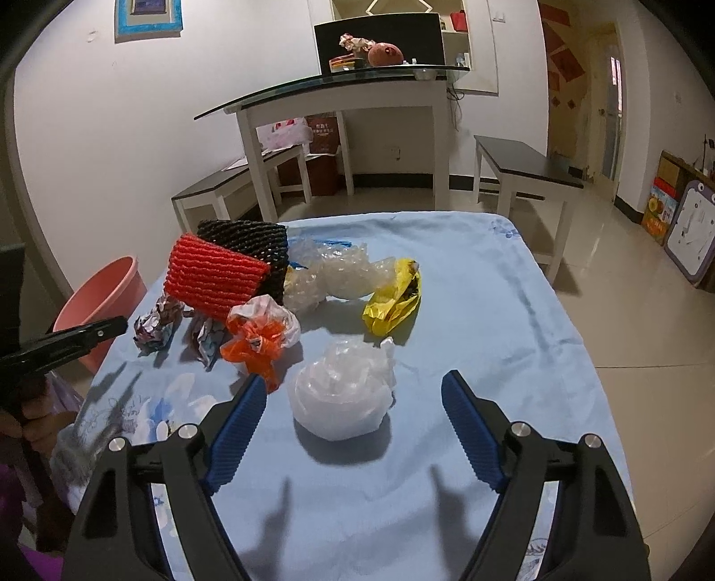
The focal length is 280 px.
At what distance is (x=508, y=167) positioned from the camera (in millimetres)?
712

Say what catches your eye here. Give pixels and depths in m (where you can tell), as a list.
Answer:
- yellow plastic bag [393, 300]: 0.222 m
- black foam net sleeve [255, 242]
- crumpled clear plastic bag [344, 398]
- pale blue cloth [469, 286]: 0.254 m
- orange-and-white plastic bag [257, 335]: 0.185 m

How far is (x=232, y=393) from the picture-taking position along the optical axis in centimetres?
20.0

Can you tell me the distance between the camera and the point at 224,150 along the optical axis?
1294 mm

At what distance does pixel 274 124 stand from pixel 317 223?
169.8 cm

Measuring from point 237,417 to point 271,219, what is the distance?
0.95 metres

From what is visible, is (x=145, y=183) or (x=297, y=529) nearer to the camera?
(x=297, y=529)

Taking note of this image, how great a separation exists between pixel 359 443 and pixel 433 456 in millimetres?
47

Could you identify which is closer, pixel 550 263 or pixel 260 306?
pixel 260 306

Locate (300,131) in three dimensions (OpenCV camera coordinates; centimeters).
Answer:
(-34.4, -107.3, 144.8)

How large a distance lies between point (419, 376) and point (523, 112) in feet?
6.47

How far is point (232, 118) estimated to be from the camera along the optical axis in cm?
126.8

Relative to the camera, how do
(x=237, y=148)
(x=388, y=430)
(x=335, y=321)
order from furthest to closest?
(x=237, y=148) > (x=335, y=321) > (x=388, y=430)

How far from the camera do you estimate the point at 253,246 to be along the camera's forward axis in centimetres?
22.8

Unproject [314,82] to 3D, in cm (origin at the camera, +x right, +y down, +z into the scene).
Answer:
(-10.2, -54.7, 51.3)

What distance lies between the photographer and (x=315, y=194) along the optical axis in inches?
73.22

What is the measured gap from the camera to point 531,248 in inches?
46.02

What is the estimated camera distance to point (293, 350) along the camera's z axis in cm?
22.7
